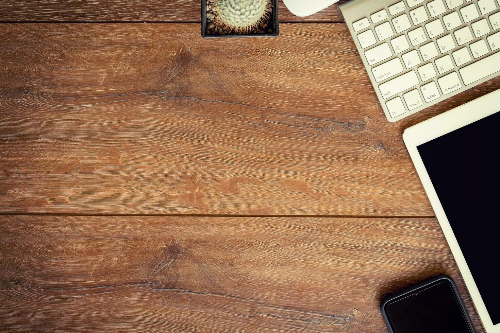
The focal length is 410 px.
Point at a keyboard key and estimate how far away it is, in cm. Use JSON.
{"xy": [399, 84], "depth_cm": 41.8}
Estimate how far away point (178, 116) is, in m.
0.441
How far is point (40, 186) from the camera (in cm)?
44.2
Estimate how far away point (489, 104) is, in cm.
42.4
